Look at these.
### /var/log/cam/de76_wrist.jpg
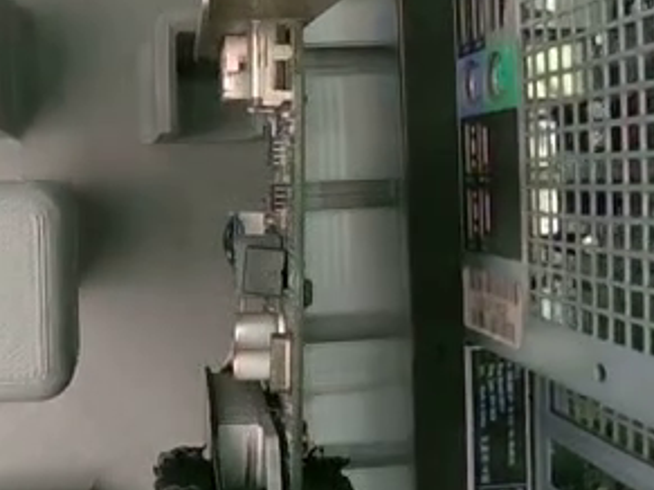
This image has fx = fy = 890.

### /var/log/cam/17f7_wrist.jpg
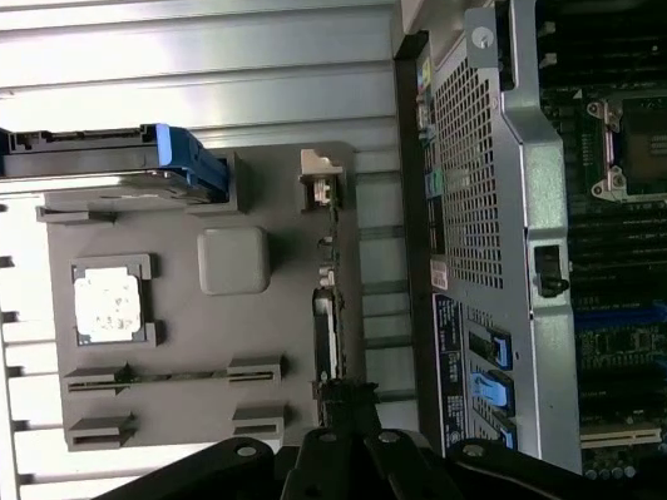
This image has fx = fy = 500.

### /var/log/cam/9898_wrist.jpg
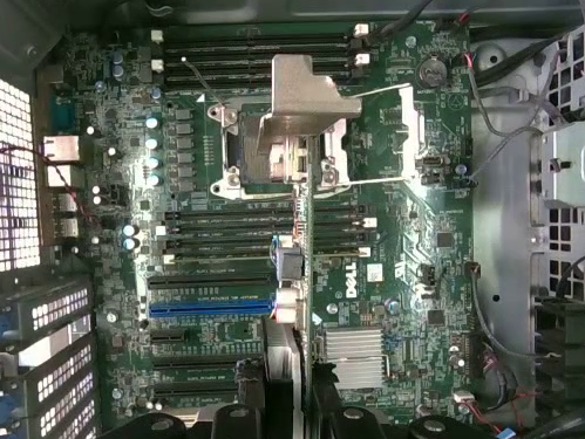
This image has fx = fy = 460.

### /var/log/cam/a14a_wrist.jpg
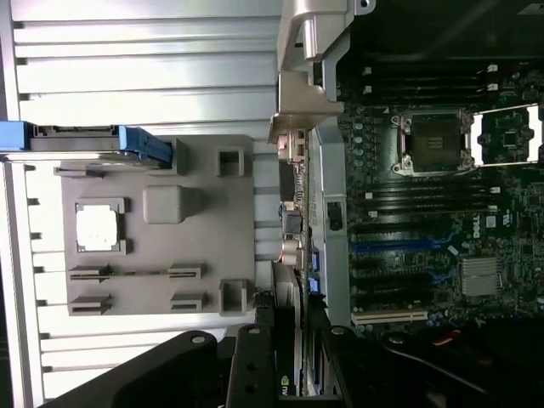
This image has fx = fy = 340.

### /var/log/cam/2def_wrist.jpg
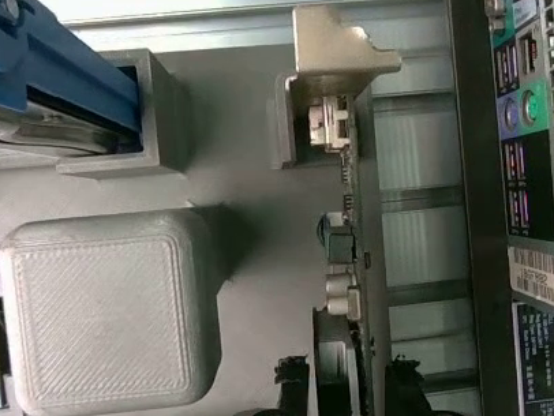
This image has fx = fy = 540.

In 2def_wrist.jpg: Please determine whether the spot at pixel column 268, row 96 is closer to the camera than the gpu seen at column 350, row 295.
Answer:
no
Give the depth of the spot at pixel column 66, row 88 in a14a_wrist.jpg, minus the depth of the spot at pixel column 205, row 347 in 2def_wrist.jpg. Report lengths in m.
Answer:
0.305 metres
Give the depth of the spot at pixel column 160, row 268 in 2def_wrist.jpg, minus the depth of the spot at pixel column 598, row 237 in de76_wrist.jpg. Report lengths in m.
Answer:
-0.111 metres
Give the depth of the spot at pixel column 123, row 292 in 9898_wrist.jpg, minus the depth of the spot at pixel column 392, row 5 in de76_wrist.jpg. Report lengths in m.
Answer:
0.070 metres
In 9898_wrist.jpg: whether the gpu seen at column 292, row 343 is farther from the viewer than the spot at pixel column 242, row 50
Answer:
no
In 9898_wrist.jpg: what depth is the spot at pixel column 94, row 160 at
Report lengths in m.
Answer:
approximately 0.332 metres
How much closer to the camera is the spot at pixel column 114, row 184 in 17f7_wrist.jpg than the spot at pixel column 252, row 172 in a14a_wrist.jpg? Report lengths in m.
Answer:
0.188 metres
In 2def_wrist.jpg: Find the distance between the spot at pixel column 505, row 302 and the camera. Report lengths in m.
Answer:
approximately 0.206 metres
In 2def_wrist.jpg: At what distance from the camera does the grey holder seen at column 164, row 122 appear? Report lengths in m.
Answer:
approximately 0.186 metres
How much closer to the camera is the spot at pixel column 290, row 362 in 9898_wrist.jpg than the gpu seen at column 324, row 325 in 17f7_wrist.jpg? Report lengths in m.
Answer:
0.134 metres
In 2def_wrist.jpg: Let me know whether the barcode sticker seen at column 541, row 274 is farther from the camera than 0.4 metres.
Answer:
no
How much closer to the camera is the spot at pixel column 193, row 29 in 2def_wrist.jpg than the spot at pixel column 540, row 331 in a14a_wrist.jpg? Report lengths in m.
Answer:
0.169 metres
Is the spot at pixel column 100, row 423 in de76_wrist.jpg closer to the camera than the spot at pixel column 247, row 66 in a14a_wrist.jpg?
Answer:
yes
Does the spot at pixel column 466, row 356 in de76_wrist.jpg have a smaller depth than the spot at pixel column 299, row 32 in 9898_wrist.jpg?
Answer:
yes
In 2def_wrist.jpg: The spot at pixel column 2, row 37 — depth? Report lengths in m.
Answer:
approximately 0.089 metres
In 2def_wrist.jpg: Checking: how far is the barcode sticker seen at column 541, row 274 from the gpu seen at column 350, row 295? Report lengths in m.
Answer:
approximately 0.081 metres
